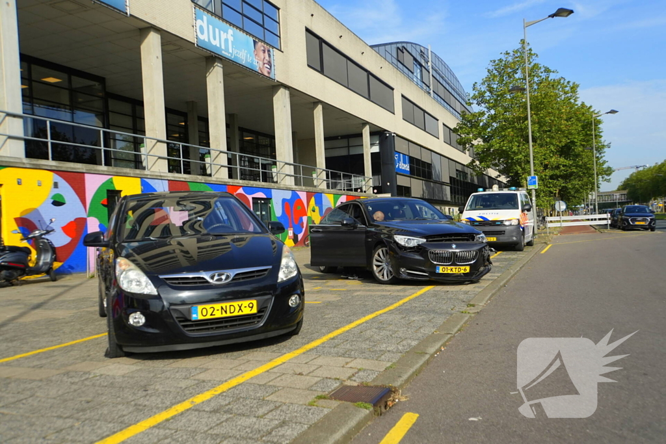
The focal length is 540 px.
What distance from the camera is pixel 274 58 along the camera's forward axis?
2372 centimetres

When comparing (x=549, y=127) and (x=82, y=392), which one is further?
(x=549, y=127)

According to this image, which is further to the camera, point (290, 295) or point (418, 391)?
point (290, 295)

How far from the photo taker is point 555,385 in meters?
3.94

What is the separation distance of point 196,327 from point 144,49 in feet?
49.1

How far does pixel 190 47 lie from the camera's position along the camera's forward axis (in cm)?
1906

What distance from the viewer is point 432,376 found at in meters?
4.26

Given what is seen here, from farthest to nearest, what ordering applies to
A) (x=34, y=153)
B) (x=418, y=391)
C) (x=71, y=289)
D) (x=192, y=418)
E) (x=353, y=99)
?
(x=353, y=99), (x=34, y=153), (x=71, y=289), (x=418, y=391), (x=192, y=418)

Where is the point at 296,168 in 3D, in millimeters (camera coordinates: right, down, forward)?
(-2487, -3654, 36406)

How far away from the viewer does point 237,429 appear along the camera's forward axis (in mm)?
3117

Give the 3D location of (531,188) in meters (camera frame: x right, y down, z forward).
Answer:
(9.92, -1.66, 26.86)

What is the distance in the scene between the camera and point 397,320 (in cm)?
629

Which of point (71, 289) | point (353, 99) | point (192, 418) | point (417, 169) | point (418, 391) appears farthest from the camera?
point (417, 169)

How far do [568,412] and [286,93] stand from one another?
22.8 m

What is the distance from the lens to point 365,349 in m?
4.93

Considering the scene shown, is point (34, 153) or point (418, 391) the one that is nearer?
point (418, 391)

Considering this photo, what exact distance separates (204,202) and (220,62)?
15448mm

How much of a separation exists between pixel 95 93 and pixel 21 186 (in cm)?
1109

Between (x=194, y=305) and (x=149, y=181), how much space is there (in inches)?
481

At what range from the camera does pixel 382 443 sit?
3039mm

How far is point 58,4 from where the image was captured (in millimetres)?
15023

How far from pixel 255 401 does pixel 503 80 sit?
1438 inches

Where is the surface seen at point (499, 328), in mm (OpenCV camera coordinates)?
(1820, 1168, 5891)
